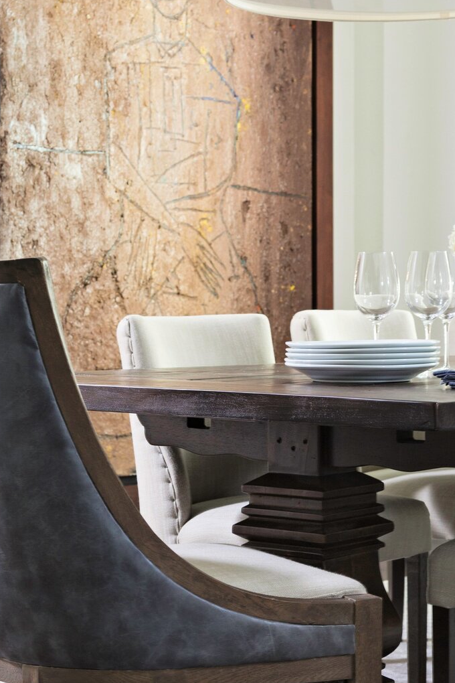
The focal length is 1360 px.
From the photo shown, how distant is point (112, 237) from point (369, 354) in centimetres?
227

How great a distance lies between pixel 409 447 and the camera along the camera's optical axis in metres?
2.10

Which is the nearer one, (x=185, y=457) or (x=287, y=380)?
(x=287, y=380)

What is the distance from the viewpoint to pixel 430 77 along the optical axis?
565 cm

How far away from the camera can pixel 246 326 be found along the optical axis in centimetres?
327

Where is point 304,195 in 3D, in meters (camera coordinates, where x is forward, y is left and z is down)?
(5.19, -0.29, -0.55)

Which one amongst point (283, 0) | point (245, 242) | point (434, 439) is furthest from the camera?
point (245, 242)

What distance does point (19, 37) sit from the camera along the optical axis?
4.19 meters

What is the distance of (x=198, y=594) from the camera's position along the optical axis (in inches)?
70.5

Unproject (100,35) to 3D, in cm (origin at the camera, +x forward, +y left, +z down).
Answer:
(442, 41, -98)

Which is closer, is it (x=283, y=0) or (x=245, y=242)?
(x=283, y=0)

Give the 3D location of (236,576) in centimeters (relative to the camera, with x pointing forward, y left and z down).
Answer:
(205, -1, 36)

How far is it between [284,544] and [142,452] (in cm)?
62

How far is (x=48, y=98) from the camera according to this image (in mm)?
4269

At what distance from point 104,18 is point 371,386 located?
2.49m

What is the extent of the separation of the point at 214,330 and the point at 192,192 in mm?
1619

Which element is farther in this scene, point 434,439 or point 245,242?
point 245,242

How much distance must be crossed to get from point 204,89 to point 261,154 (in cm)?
36

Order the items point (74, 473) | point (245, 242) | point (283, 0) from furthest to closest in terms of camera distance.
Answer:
point (245, 242) > point (283, 0) > point (74, 473)

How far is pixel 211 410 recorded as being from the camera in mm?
2162

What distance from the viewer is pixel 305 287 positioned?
5.20m

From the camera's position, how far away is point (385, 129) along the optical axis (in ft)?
18.6

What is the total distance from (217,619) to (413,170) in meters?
4.08
